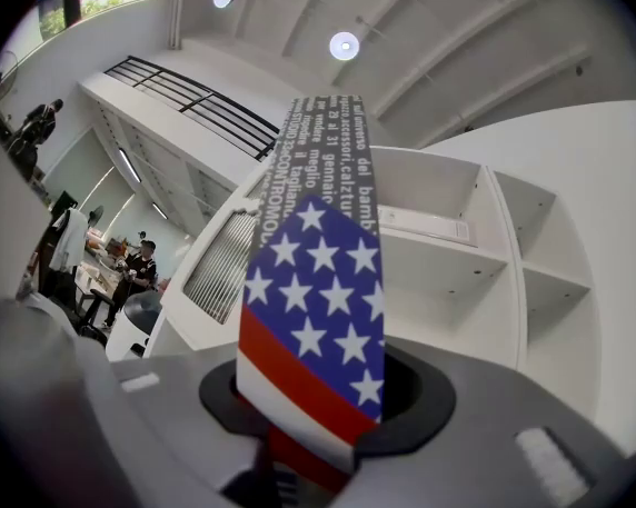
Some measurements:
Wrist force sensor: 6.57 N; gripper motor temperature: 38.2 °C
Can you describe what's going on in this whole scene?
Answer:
A wide-angle view looks up from a gripper at a bright, mostly white room with a high ceiling, round lights and an upper level with a railing. An object with a stars-and-stripes design and printed text stands in the middle, in front of empty white shelves. On the left, a person in dark clothes can be seen in a work area with chairs and desks.
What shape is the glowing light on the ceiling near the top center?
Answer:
Round
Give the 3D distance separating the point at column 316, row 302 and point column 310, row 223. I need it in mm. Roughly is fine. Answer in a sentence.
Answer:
I'd say 30 millimeters.
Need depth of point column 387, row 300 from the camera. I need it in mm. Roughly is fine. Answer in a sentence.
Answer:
The camera is 453 millimeters from point column 387, row 300.
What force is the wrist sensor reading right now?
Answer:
6.57 N
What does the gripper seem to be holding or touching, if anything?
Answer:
An object with a stars-and-stripes pattern and printed text
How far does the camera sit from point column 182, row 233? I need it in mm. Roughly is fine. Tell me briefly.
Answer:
About 4843 millimeters from the camera.
